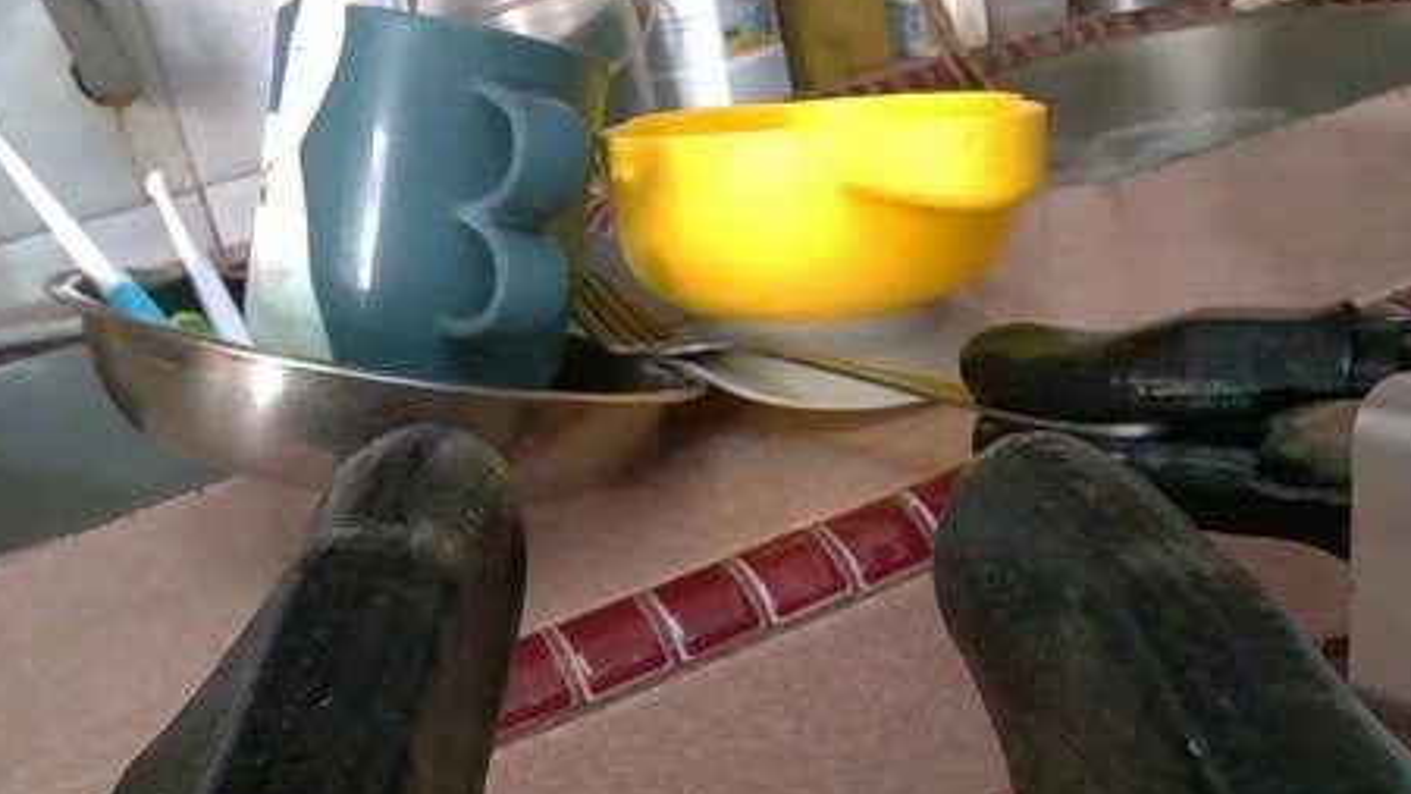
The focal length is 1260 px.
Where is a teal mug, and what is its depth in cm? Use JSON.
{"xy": [449, 142], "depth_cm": 26.7}
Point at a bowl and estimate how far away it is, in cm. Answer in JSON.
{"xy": [873, 202], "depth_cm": 28.2}
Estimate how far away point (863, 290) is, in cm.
29.6
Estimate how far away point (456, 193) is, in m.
0.267
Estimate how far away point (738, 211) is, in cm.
29.1
